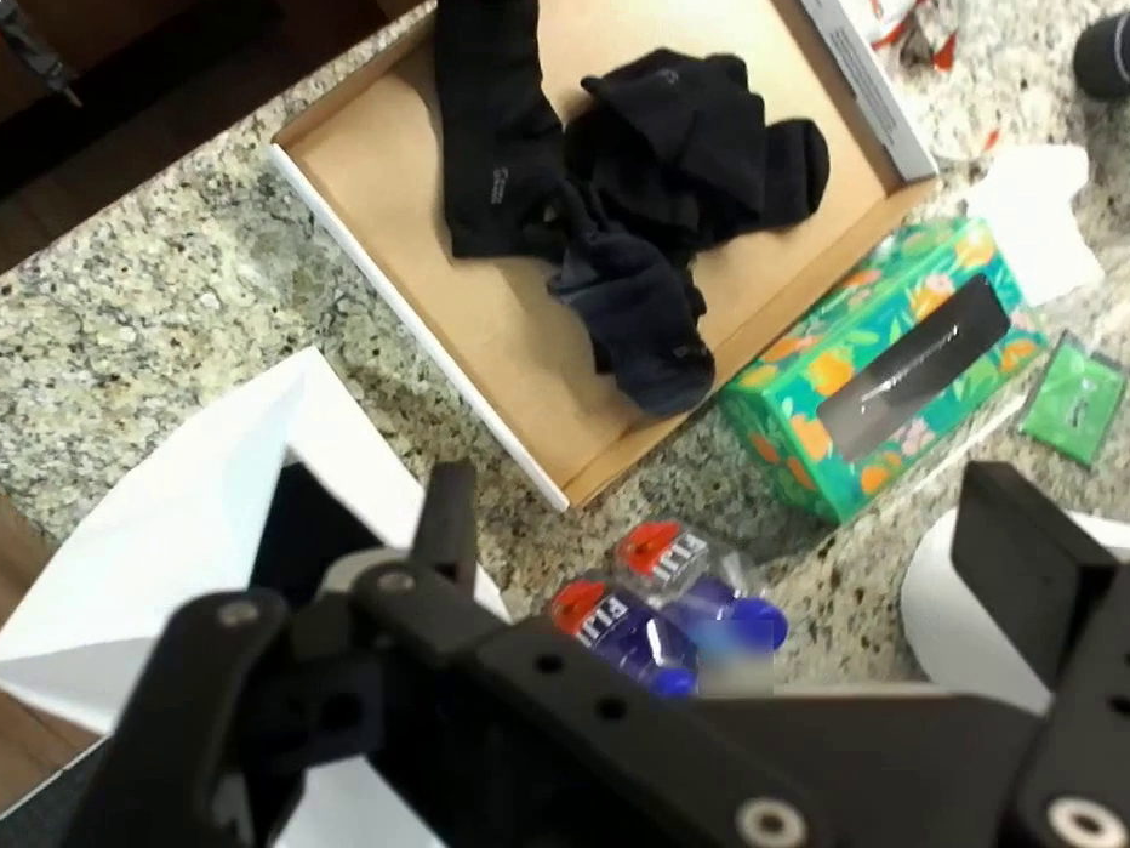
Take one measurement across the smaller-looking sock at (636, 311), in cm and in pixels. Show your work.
Actual span: about 16.7 cm
Opposite edges: (566, 209), (699, 402)
Apparent span = sqrt((699 - 566)^2 + (402 - 209)^2) = 234 px
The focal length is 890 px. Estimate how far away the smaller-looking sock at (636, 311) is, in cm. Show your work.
Depth = focal length * actual span / apparent span = 890 * 16.7 / 234 = 63.5 cm
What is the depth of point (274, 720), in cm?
10.8
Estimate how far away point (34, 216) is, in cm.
132.0
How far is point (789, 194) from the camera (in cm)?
67.7
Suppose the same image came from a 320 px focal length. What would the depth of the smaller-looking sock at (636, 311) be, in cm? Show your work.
Depth = focal length * actual span / apparent span = 320 * 16.7 / 234 = 22.8 cm
